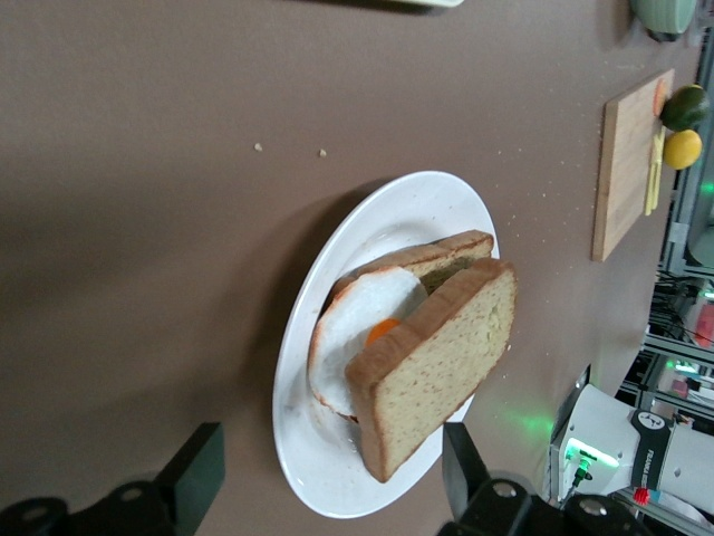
Prompt: fingertips to the plate at <422, 207> under 10 cm? Answer yes or no.
Response: No.

Prompt: The egg slice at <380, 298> - right of the hand or not? Answer yes or no.
Response: Yes.

Prompt: How far must I push the gripper forward so the fingertips line up with the egg slice? Give it in cm.
Response: About 8.5 cm.

